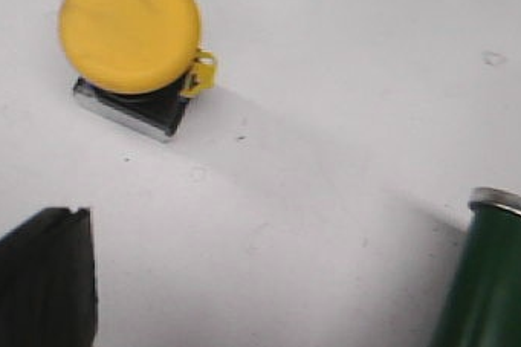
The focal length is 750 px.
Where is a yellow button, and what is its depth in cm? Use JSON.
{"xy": [129, 14], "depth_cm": 20.3}
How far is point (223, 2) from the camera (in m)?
0.288
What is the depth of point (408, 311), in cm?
26.5
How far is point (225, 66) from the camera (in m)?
0.281
